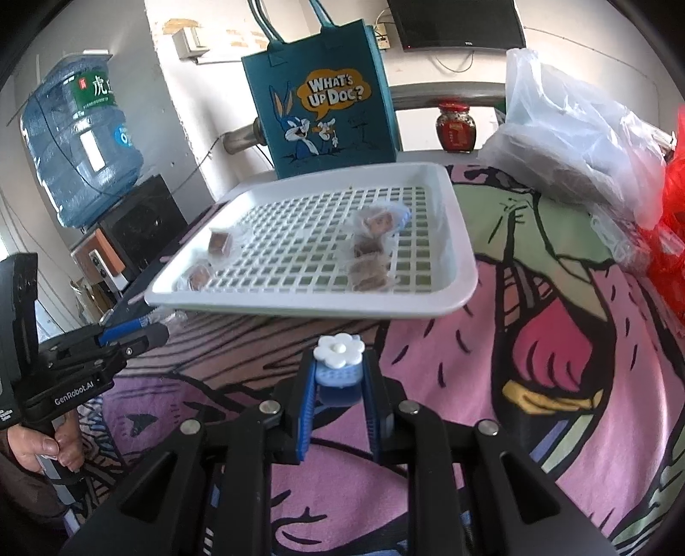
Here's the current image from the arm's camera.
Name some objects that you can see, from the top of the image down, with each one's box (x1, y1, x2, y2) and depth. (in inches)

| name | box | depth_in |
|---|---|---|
| teal tote bag | [242, 0, 399, 178] | 15.7 |
| red glass jar | [436, 101, 476, 152] | 15.4 |
| white plastic basket tray | [145, 163, 477, 317] | 9.4 |
| brown wrapped snack | [363, 210, 396, 238] | 7.5 |
| clear plastic bag | [206, 225, 253, 269] | 10.4 |
| brown wrapped snack | [208, 231, 233, 257] | 10.4 |
| brown wrapped snack | [354, 236, 384, 258] | 8.2 |
| clear plastic bag | [175, 251, 216, 291] | 9.6 |
| brown wrapped snack | [349, 253, 390, 291] | 7.0 |
| brown wrapped snack | [187, 263, 211, 291] | 9.6 |

